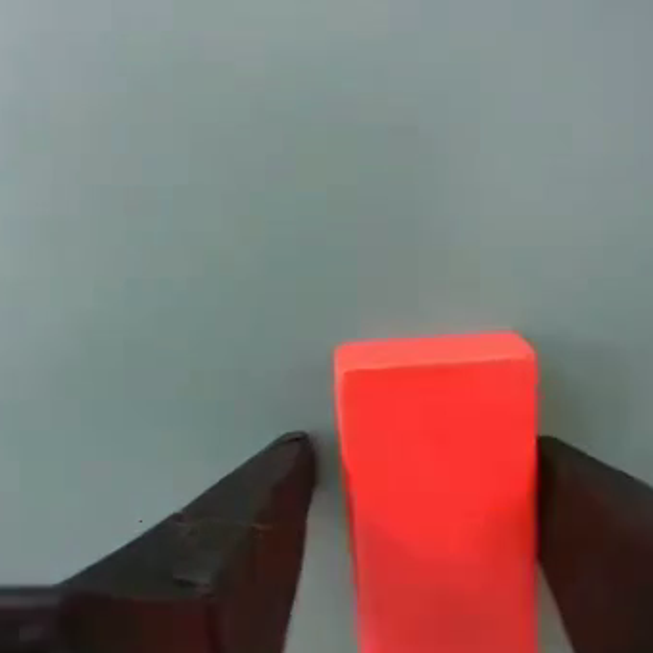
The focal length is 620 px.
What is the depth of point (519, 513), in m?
0.090
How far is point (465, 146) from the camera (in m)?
0.097
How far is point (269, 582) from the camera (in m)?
0.078
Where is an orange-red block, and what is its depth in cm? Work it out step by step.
Location: (436, 394)
Endpoints: (349, 512), (533, 511)
Size in pixels = √((533 - 349)² + (512 - 511)²) = 184 px
Real size ≈ 2.7 cm
Depth = focal length × real size / size in pixels = 620 × 2.7 / 184 = 9.1 cm
